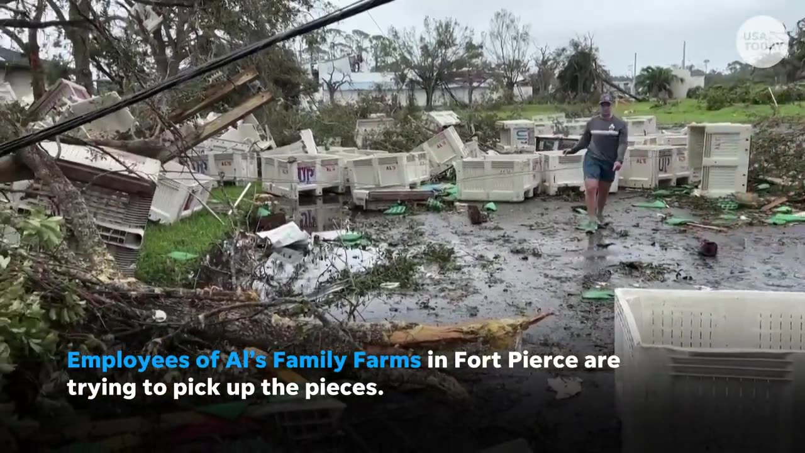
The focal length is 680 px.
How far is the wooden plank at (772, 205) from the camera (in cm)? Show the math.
Edges: (760, 210), (786, 197)
Actual size: about 39.0 cm
Size in the image = sqrt((786 - 760)^2 + (210 - 197)^2) = 29 px
Distance = focal length * actual size / size in the image = 680 * 39.0 / 29 = 914.5 cm
